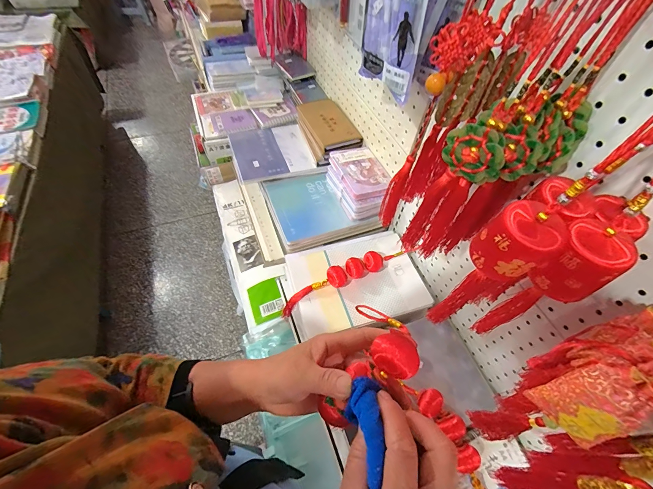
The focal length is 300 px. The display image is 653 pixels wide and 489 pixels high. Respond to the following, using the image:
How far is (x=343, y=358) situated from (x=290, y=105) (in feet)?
2.590

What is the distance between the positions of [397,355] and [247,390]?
153mm

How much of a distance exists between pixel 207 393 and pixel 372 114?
0.607 meters

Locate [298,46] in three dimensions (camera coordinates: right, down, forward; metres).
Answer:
(-0.082, -0.591, 0.890)

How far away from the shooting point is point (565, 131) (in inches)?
10.99

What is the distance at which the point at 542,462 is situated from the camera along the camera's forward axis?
316 millimetres

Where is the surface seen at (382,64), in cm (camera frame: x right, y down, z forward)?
(8.1, -25.9, 43.0)

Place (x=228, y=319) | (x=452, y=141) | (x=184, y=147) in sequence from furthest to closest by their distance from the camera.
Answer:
1. (x=184, y=147)
2. (x=228, y=319)
3. (x=452, y=141)

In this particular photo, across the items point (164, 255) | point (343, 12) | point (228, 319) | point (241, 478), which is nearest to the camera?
point (241, 478)

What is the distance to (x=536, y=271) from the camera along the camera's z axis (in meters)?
0.256

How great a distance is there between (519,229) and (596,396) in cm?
11.5

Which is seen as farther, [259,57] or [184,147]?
[184,147]

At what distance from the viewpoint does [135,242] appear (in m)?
1.558

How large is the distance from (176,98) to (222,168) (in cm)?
134.9

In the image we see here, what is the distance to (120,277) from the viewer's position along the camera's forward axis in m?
1.427

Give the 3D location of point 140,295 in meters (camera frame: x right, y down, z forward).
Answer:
(-0.866, 0.237, 1.396)

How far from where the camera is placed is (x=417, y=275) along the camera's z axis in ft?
2.031

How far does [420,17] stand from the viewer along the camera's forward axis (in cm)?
34.9

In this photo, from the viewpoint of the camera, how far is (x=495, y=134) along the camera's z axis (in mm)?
253

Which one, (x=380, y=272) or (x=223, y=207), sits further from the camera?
(x=223, y=207)

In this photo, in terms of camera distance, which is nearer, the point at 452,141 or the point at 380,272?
the point at 452,141

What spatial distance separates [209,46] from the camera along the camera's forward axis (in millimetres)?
1011

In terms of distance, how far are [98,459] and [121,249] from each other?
5.288 feet
